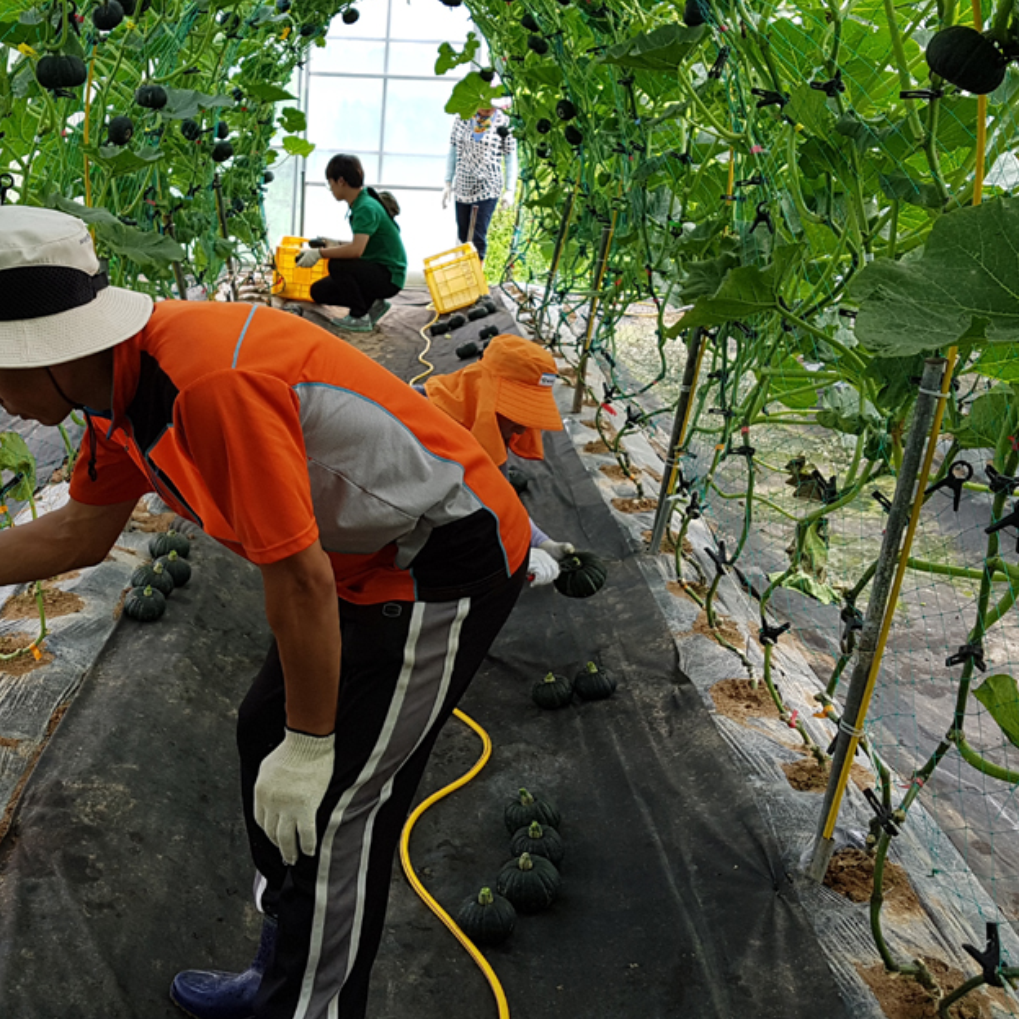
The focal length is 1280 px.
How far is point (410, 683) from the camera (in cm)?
164.2
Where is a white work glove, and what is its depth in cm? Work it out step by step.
Pixel: (293, 791)
Edges: (283, 863), (307, 732)
Size in pixels = sqrt((307 - 283)^2 + (863 - 732)^2) = 133 px
Actual size: about 16.3 cm
Depth = focal length * actual size / size in pixels = 1280 * 16.3 / 133 = 156.9 cm
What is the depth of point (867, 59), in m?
2.106
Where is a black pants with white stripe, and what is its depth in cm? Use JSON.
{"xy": [356, 800], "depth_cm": 164.0}
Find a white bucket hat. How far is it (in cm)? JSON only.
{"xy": [13, 294], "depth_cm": 145.1}
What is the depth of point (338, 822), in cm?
162.4
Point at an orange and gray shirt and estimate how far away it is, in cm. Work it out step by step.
Pixel: (299, 454)
Edges: (115, 376), (526, 549)
Size in pixels = sqrt((526 - 115)^2 + (549 - 376)^2) = 446 px
Actual size: about 53.7 cm
Depth = focal length * actual size / size in pixels = 1280 * 53.7 / 446 = 154.1 cm
